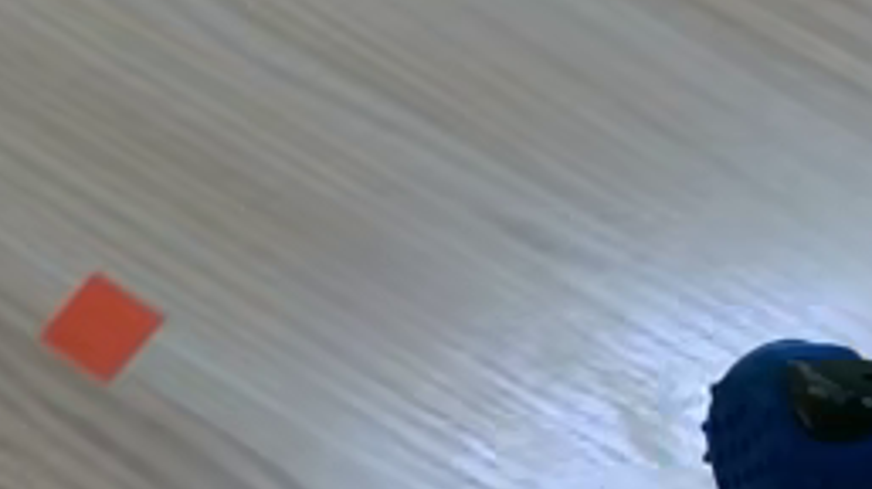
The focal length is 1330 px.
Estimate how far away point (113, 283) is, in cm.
30.2
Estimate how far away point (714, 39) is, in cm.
34.8
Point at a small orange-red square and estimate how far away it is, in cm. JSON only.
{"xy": [100, 327], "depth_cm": 29.8}
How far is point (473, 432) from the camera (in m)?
0.30
